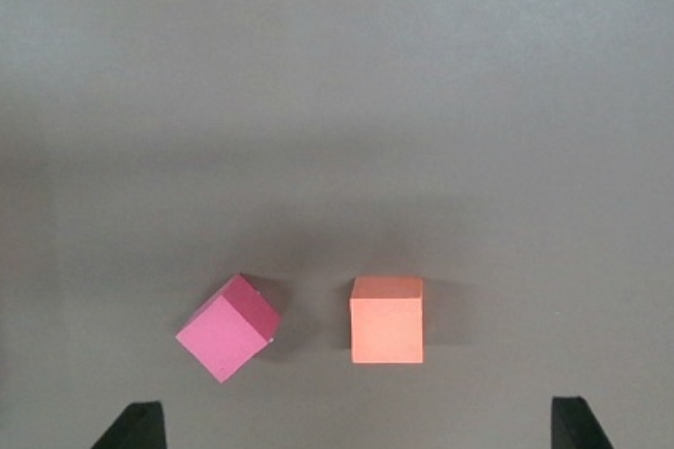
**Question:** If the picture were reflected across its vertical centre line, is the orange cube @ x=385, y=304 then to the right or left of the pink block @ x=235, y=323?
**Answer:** Left

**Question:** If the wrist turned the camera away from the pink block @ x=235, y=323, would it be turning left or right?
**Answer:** Right

